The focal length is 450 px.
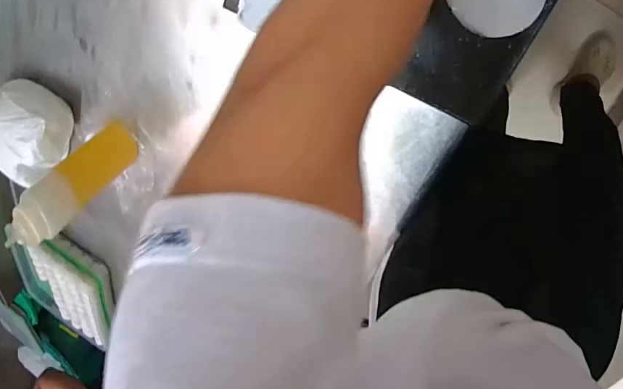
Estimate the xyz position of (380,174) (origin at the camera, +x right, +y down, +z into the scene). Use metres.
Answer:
(0.085, -0.025, 0.545)

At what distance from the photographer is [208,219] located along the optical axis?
15.2 cm

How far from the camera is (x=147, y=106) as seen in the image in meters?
0.607

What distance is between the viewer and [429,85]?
43.5cm

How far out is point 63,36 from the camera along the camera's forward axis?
604 millimetres

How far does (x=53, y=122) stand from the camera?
61.9 cm

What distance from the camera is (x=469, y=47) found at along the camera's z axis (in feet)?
1.308

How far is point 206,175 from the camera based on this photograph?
0.177 metres

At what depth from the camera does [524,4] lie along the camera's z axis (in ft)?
1.150

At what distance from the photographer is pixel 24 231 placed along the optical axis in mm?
503
